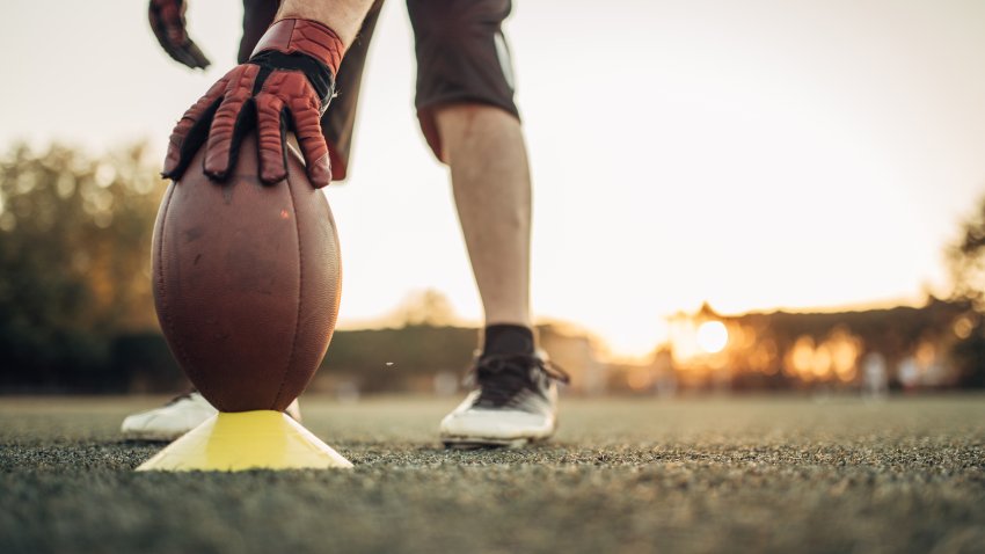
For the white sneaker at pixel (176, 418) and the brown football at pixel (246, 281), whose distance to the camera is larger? the white sneaker
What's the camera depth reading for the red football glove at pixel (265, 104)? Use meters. around 1.07 m
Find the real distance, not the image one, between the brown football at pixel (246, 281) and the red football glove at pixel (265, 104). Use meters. around 0.17 m
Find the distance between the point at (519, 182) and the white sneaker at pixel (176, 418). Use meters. around 0.56 m
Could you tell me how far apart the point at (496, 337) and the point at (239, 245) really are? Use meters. around 0.53 m
